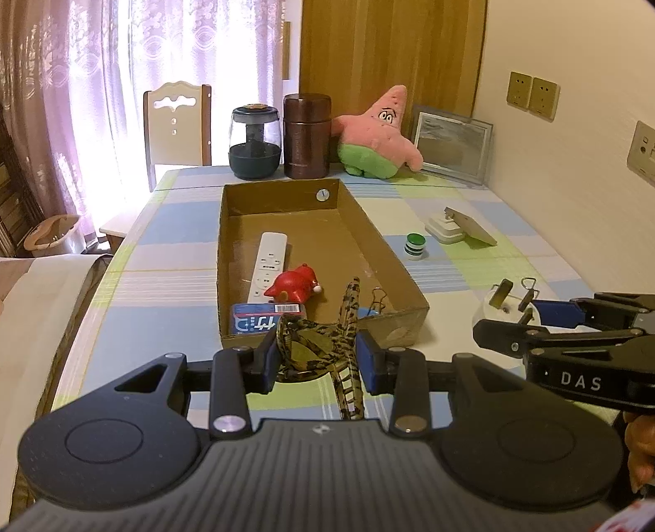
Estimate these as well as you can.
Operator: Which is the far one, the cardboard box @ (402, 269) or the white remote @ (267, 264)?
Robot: white remote
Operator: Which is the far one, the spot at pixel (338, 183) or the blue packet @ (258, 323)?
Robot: spot at pixel (338, 183)
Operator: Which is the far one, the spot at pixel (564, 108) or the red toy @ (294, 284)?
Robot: spot at pixel (564, 108)
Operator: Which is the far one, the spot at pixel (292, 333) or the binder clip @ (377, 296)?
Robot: binder clip @ (377, 296)
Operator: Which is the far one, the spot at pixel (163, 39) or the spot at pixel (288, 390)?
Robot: spot at pixel (163, 39)
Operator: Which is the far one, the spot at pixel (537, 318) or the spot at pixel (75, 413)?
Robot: spot at pixel (537, 318)
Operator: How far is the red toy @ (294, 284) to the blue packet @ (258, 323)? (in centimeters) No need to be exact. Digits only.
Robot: 7
